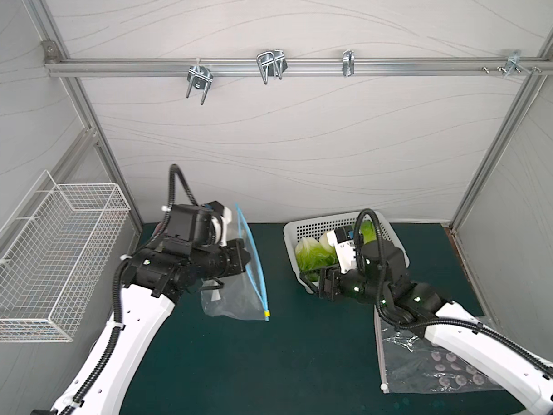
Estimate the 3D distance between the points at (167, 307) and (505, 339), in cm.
48.3
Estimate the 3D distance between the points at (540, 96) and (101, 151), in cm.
122.5
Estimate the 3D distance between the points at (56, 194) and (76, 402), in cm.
57.3
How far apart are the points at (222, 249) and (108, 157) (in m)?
0.638
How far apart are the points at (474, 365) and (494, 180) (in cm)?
78.0
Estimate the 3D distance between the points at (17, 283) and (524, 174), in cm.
125.4
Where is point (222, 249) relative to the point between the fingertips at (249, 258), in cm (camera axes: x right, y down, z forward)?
-4.0, -1.8, -9.9
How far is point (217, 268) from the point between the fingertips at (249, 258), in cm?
13.6
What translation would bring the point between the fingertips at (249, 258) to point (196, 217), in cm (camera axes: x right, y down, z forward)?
-6.2, -6.7, -19.5
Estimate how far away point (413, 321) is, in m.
0.538
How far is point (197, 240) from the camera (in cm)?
53.7
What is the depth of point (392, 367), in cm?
89.0
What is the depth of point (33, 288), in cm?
68.4
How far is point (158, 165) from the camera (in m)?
1.059
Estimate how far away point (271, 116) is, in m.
0.941
